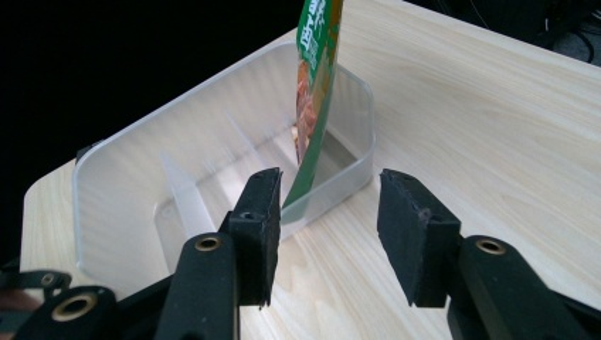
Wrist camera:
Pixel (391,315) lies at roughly 21.9 centimeters from the camera.
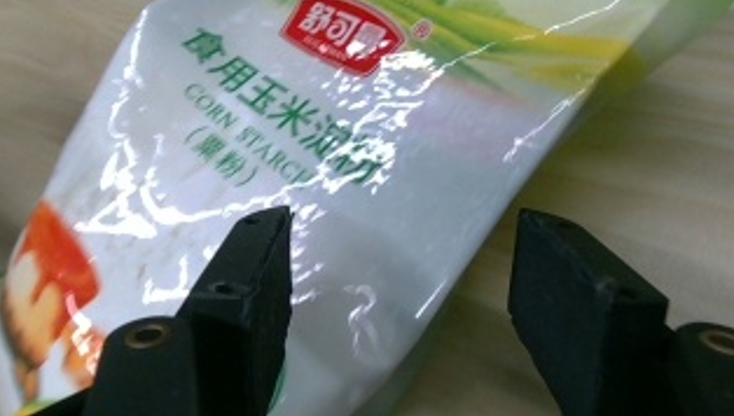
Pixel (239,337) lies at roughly 6.6 centimeters from the camera.
